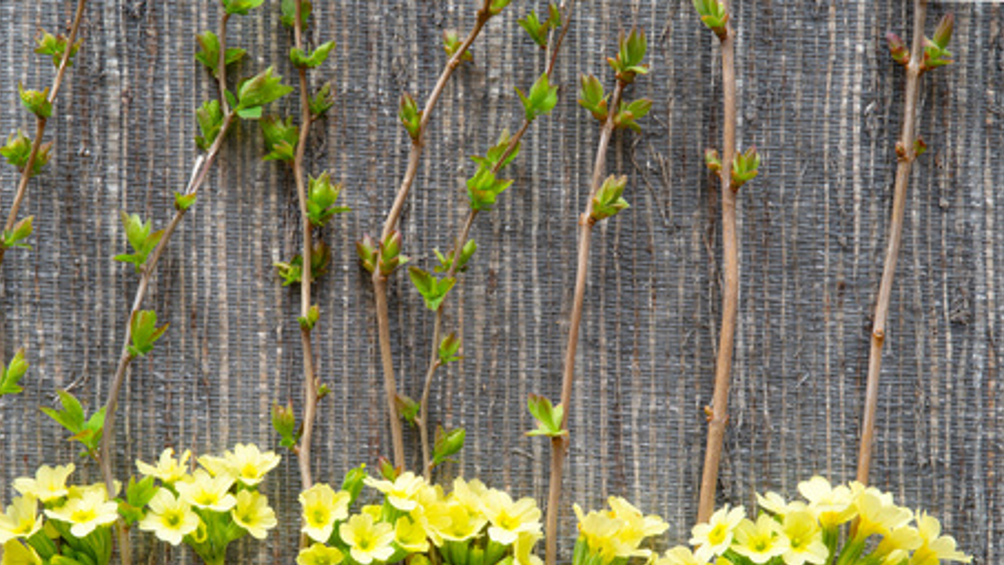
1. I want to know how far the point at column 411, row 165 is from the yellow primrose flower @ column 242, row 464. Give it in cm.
12.2
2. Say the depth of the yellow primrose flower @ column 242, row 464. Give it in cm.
40.1
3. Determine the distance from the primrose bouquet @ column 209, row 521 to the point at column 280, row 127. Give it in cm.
14.2
